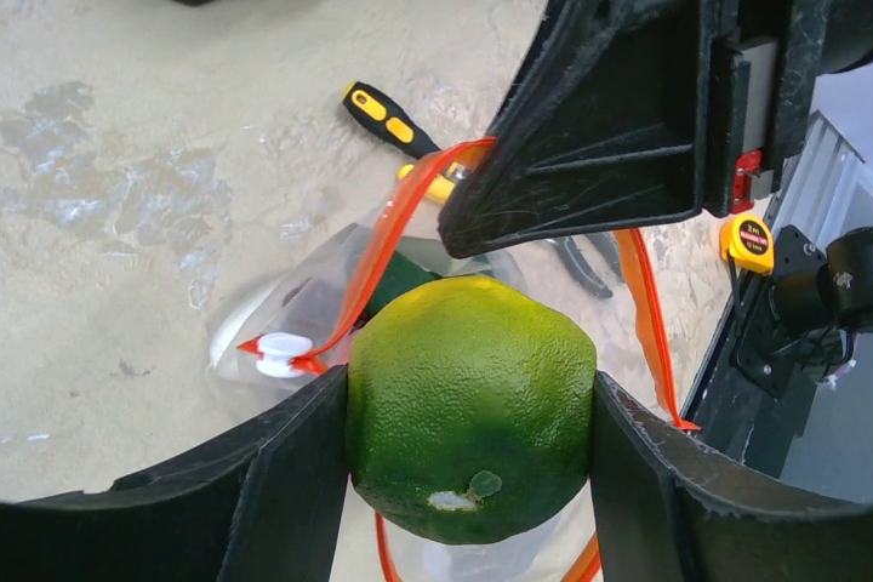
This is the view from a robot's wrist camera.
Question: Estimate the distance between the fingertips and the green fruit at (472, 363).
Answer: Close to 2.8 cm.

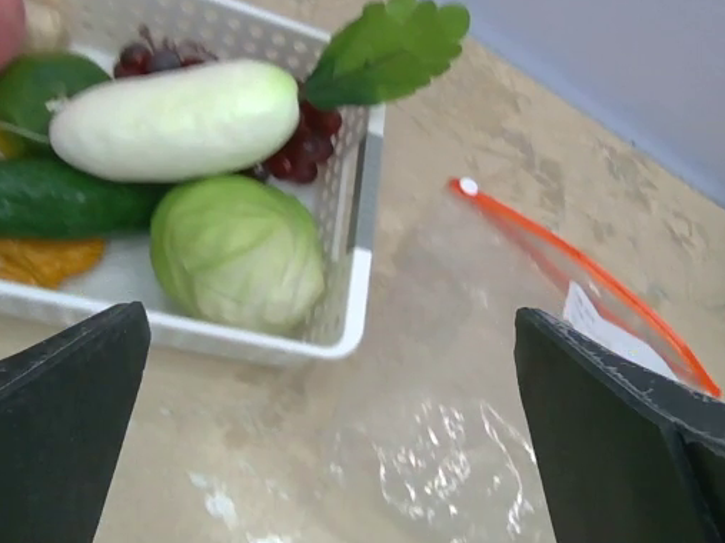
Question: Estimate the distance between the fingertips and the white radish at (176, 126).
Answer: Close to 19.8 cm.

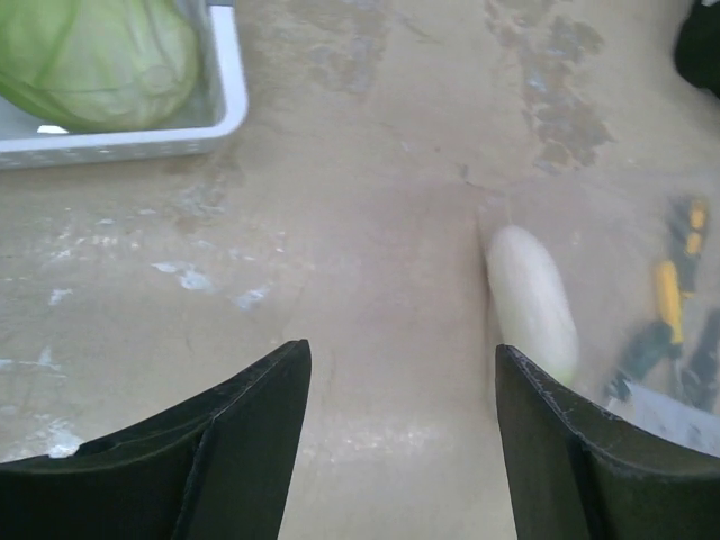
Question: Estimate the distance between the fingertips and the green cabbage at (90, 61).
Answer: Close to 19.6 cm.

